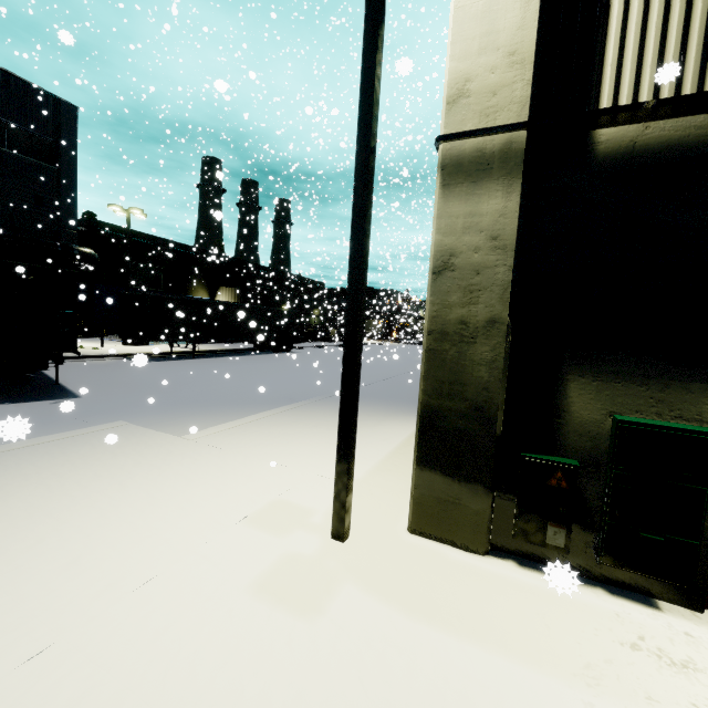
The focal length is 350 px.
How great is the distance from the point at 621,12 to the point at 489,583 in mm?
6035

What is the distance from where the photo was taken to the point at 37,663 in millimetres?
2605

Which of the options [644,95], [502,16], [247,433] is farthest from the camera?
[247,433]

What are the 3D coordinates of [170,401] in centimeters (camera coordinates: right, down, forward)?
(-611, 157, 1180)

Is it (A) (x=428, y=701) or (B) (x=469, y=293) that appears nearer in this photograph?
(A) (x=428, y=701)

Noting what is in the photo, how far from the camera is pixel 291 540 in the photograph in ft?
13.9

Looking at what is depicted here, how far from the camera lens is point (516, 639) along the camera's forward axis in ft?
10.1

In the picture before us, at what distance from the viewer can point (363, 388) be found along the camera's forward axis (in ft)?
49.3

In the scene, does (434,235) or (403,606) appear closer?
(403,606)

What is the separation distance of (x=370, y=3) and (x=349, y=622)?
6.22 meters

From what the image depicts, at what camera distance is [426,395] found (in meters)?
4.40

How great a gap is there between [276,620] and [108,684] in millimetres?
1212

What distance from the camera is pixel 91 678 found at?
252 centimetres

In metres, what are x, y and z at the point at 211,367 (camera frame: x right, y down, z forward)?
(-8.05, 0.78, 20.05)

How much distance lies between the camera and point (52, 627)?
289 centimetres

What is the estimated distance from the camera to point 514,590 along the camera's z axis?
3670mm

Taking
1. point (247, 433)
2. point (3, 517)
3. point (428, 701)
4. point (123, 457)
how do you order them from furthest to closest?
point (247, 433), point (123, 457), point (3, 517), point (428, 701)

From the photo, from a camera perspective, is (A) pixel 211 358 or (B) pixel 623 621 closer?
(B) pixel 623 621

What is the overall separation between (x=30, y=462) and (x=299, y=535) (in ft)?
16.3

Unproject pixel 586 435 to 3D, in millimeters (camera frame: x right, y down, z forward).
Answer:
(2549, 890, 3875)

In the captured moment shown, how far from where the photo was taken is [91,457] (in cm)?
627

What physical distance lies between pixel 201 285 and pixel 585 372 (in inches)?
1820

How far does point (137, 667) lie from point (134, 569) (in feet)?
3.93
